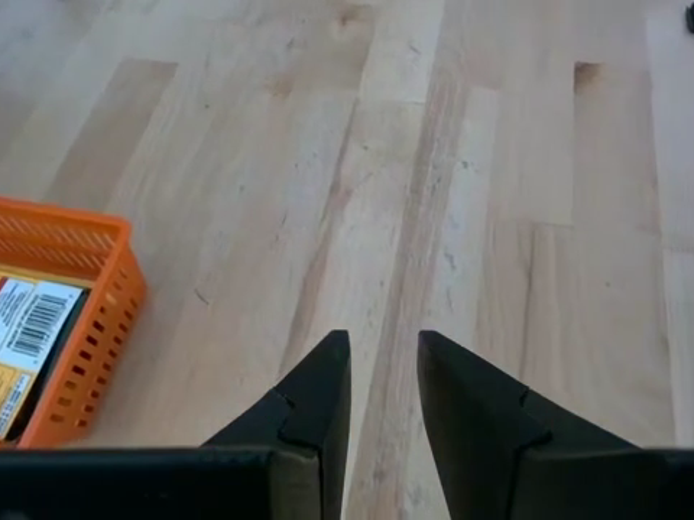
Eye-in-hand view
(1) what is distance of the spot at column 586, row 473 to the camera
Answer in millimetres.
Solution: 45 millimetres
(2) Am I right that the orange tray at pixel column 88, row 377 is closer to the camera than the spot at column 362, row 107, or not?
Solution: yes
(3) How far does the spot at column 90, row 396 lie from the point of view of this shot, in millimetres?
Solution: 225 millimetres
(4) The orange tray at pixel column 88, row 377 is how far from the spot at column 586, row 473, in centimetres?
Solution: 23.1 centimetres
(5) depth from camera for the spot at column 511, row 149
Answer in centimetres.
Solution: 29.3 centimetres
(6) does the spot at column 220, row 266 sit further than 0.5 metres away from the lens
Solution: no
